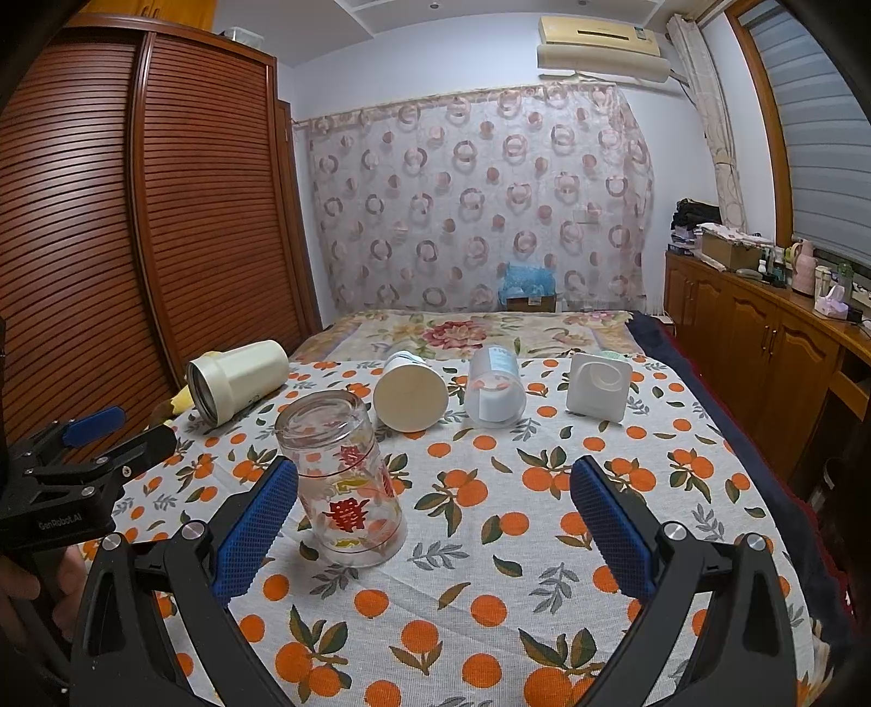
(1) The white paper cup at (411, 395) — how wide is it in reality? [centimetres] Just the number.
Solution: 7.0
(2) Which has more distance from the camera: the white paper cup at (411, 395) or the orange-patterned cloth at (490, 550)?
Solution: white paper cup
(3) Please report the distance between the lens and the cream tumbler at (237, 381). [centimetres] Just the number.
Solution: 36.2
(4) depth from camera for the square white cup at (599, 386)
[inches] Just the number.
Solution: 11.7
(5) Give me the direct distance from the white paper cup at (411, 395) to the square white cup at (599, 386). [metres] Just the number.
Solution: 0.182
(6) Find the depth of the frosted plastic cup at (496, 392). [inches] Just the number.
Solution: 12.2
